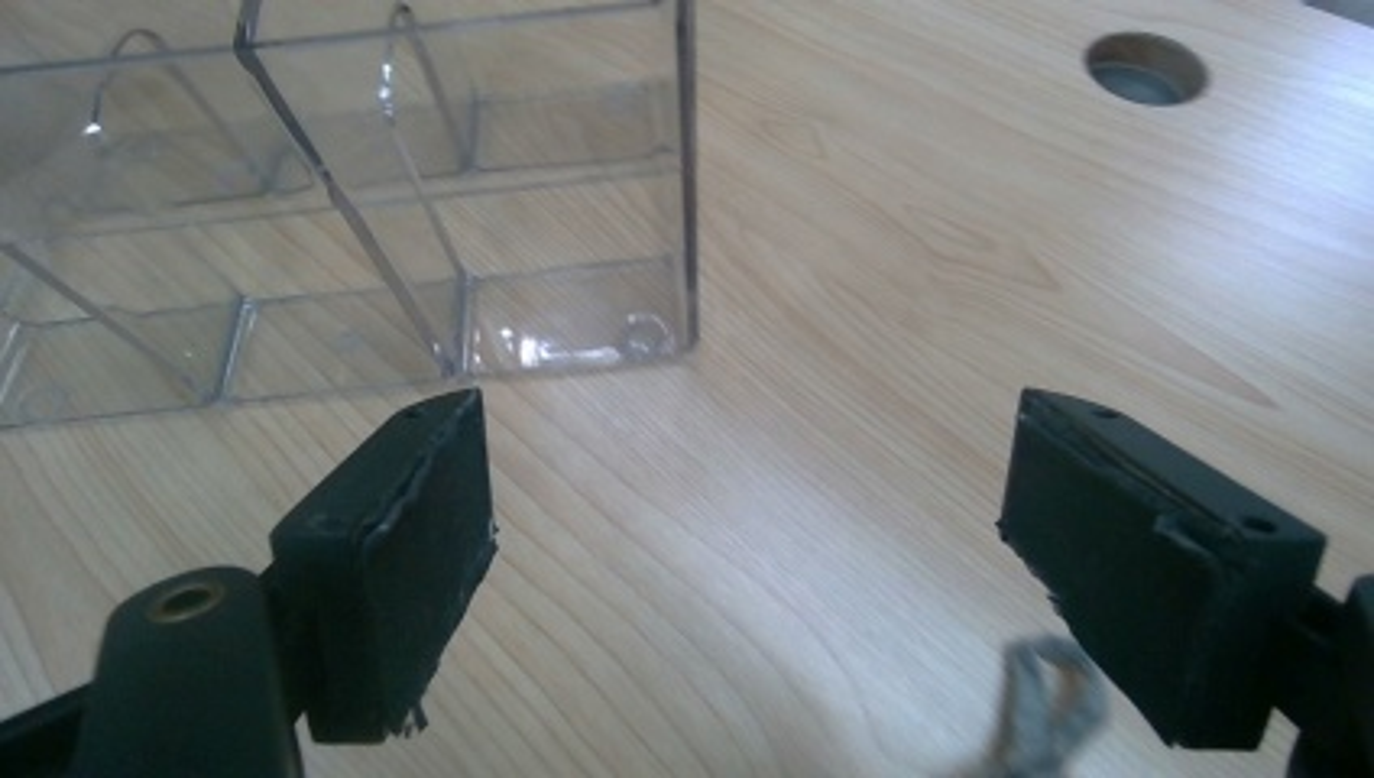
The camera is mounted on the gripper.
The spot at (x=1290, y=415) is zero centimetres above the work surface.
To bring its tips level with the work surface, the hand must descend ten centimetres.
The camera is twenty centimetres above the work surface.
